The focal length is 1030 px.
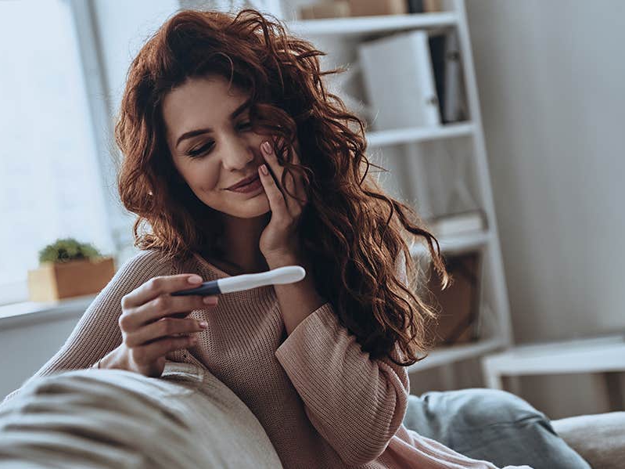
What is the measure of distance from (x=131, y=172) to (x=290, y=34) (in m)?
0.30

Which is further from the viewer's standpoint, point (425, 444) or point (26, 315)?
point (26, 315)

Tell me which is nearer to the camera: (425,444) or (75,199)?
(425,444)

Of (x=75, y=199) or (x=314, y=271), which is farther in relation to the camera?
(x=75, y=199)

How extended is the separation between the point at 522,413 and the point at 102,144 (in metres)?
2.06

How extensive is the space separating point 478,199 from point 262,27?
2297 millimetres

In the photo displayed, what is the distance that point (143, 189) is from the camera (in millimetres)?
1331

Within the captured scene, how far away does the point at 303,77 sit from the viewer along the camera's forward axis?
4.36 ft

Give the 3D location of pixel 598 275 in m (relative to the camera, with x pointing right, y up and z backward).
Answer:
(0.95, -0.14, -3.40)

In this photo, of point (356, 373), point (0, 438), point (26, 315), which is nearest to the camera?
point (0, 438)

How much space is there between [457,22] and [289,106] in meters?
2.19

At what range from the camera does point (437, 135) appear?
333 centimetres

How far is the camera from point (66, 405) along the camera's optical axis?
2.23 ft

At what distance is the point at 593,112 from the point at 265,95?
2.29 m

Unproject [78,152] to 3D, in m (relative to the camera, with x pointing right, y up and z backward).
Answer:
(-0.73, 0.26, -3.27)

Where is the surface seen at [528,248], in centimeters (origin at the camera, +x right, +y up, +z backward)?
(76, -5, -359)

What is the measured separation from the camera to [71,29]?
328 centimetres

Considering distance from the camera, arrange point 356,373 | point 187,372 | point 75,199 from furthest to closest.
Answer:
point 75,199 > point 356,373 > point 187,372

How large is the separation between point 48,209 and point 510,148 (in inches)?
61.7

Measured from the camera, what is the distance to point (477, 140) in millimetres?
3421

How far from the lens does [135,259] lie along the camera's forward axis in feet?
4.26

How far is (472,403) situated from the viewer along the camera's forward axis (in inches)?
62.5

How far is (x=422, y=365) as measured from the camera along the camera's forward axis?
327 cm
